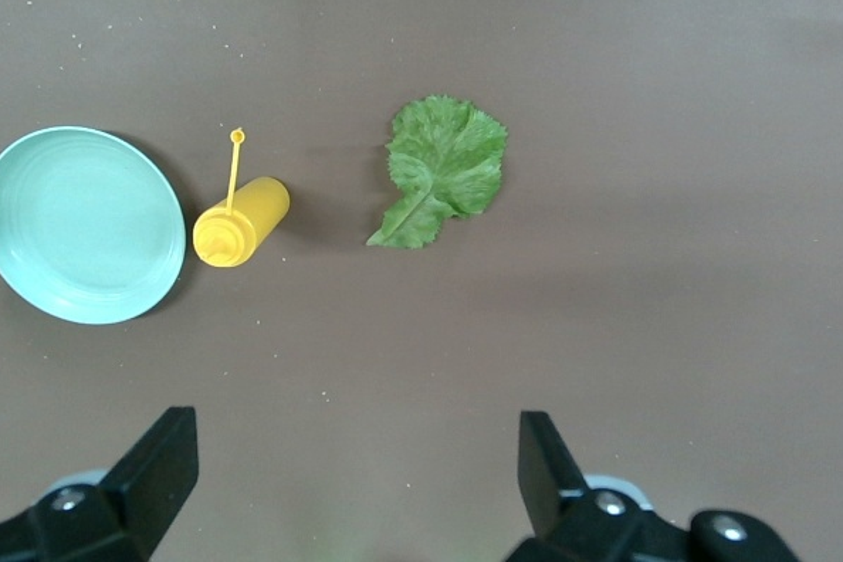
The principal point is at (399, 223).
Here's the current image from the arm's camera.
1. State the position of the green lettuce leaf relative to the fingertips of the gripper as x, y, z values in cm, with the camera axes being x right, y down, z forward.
(5.7, -13.3, 36.3)
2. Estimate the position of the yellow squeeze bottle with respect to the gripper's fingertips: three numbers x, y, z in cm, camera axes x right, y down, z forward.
(-10.9, -5.9, 24.0)
